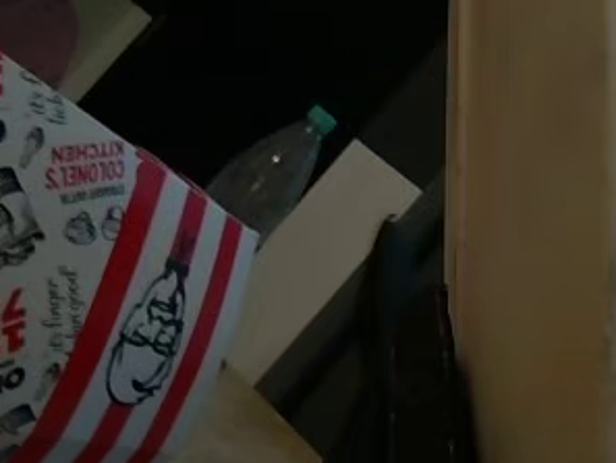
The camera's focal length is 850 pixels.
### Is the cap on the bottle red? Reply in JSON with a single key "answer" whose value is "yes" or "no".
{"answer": "no"}

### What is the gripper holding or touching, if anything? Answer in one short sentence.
The gripper doesn't clearly appear to be holding or touching anything.

### Depth reading at the spot located at <542, 216> in millimeters?
64

### How much farther away does point <293, 171> sit than point <77, 189> in millimeters?
587

### Does the camera see point <21, 221> from a shorter distance than point <523, 219>?
no

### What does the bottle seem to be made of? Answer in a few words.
Clear plastic

